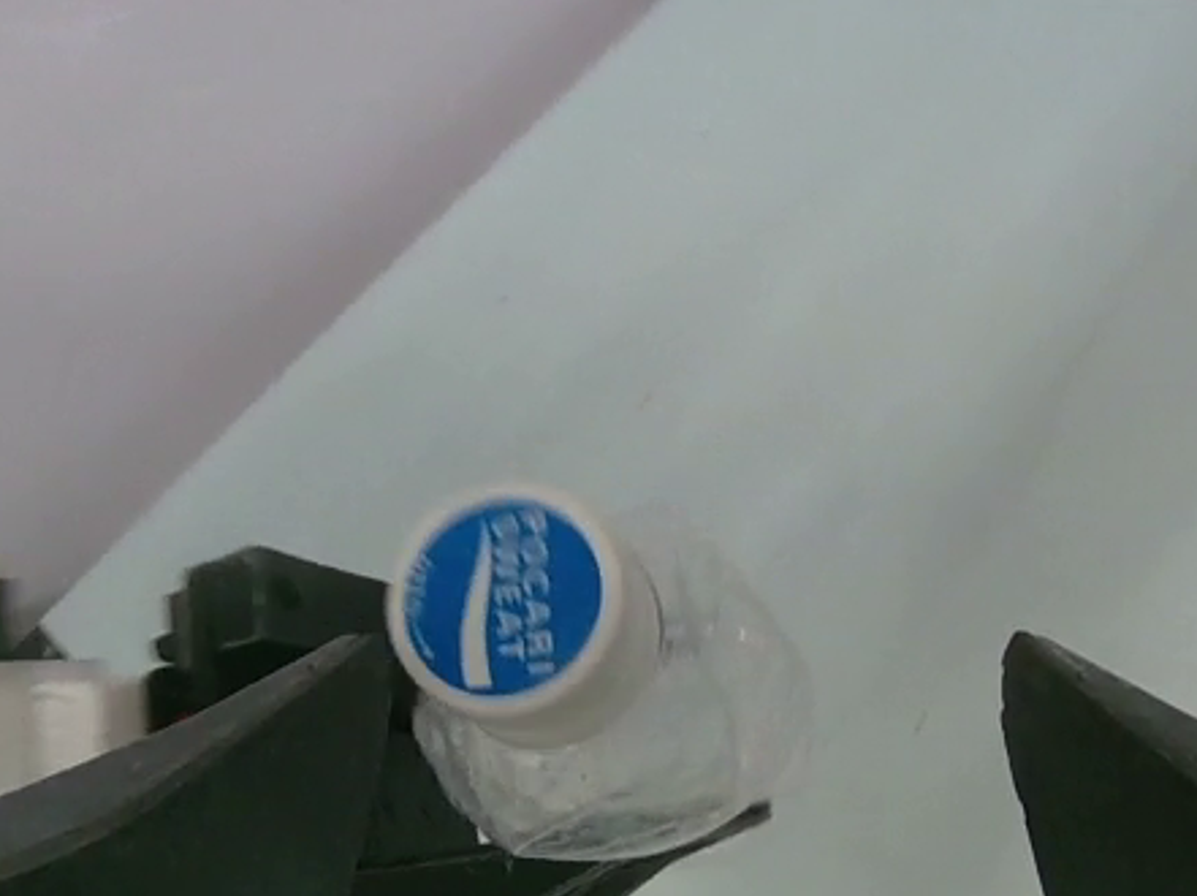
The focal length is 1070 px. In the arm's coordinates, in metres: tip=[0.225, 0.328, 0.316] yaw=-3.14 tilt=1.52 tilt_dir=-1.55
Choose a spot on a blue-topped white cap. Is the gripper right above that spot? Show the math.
Blue-topped white cap: pixel (511, 601)
Spot straight below the gripper: (690, 658)
Gap right in the image ≈ -0.015 m
Gap up in the image ≈ -0.002 m
Image right, in the arm's axes = (cos(yaw), sin(yaw)) = (cos(-3.14), sin(-3.14)) = (-1.000, -0.002)
Image up, in the arm's axes = (-sin(yaw), cos(yaw)) = (0.002, -1.000)
Move = gap right × image right + gap up × image up = -0.015 × (-1.000, -0.002) + (-0.002) × (0.002, -1.000) = (0.015, 0.002) m
Target = tip + move = (0.225, 0.328) + (0.015, 0.002) = (0.240, 0.330) m
Length of the move = √(0.015² + 0.002²) = 0.015 m
Lined up (within 0.02 m)? 0.015 < 0.02, so yes
